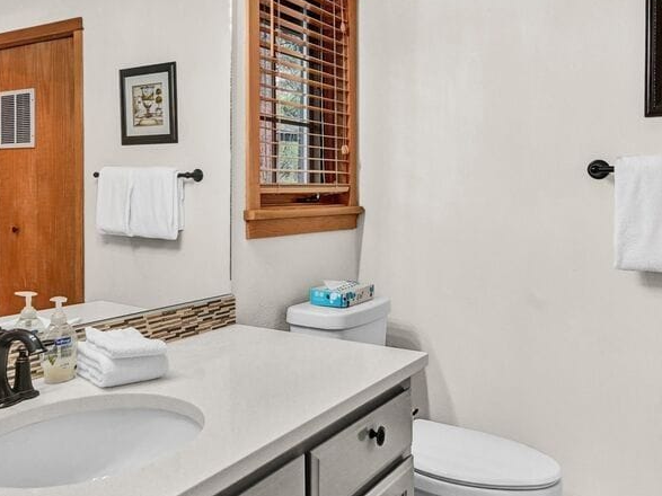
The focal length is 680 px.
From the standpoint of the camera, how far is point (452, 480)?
6.38 ft

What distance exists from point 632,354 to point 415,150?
3.12 ft

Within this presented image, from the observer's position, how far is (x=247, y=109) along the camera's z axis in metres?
2.00

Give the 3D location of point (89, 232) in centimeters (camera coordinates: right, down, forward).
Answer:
(-57, -3, 155)

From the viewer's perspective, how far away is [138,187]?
1.65m

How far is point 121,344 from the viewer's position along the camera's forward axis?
1.32m

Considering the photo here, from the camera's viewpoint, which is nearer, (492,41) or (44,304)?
(44,304)

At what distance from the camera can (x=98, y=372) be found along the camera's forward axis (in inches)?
51.3

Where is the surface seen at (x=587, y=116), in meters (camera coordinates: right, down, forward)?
(0.80, -0.43, 2.32)

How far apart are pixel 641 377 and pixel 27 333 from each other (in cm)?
187

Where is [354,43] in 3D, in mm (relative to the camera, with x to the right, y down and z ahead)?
(85, -792, 2621)

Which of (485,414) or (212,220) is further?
(485,414)

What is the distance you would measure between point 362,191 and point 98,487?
194 cm

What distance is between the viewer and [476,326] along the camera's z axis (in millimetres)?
2544

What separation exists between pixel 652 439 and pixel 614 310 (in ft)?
1.29

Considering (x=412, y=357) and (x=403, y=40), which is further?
(x=403, y=40)

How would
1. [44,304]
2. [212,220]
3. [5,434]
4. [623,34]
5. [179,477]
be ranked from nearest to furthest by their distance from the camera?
[179,477] → [5,434] → [44,304] → [212,220] → [623,34]

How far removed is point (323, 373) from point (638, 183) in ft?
4.07

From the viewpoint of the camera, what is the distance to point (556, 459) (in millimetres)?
2454

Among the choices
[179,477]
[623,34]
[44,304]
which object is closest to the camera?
[179,477]

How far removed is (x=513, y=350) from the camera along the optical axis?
98.1 inches

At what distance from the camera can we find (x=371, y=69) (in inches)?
104

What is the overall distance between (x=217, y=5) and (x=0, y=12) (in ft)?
2.30
